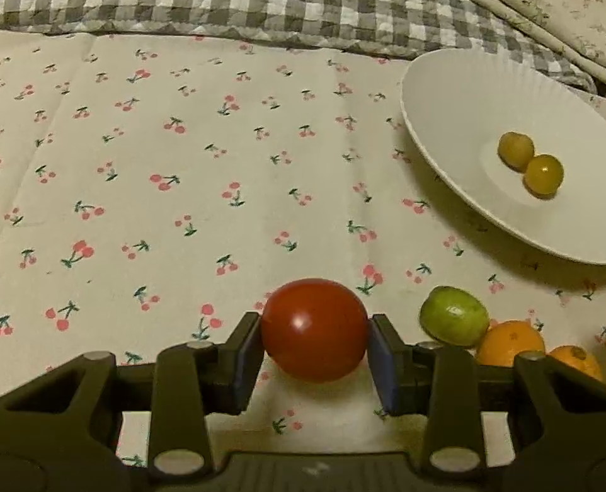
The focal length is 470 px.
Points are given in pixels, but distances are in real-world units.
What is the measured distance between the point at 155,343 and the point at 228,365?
0.342 ft

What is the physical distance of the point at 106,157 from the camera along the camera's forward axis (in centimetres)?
26.3

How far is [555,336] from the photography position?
0.798 feet

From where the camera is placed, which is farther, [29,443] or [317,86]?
[317,86]

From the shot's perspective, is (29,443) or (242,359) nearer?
(29,443)

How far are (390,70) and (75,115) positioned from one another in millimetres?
248

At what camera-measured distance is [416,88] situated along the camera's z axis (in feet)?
0.994

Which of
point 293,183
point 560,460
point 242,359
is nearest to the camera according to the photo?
point 560,460

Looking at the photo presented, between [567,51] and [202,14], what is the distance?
0.364 meters

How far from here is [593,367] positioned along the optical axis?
204 millimetres

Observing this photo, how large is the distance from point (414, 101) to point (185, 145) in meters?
0.152

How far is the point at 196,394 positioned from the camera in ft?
0.274

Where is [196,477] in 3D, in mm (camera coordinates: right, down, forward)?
(-15, 33, 59)

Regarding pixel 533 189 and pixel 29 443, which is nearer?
pixel 29 443

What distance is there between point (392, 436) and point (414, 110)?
19.8 cm

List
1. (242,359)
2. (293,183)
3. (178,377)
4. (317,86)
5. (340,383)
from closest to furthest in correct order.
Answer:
1. (178,377)
2. (242,359)
3. (340,383)
4. (293,183)
5. (317,86)

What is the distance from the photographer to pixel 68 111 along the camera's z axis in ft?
0.919

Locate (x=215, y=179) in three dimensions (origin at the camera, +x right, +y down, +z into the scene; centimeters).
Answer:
(-5.1, -3.9, 26.9)

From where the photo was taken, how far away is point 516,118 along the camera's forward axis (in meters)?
0.345

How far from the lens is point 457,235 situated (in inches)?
10.78

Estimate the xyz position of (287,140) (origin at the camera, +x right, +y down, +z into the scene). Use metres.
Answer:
(-0.010, -0.068, 0.295)

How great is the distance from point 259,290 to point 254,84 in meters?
0.168

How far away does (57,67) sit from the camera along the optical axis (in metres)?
0.305
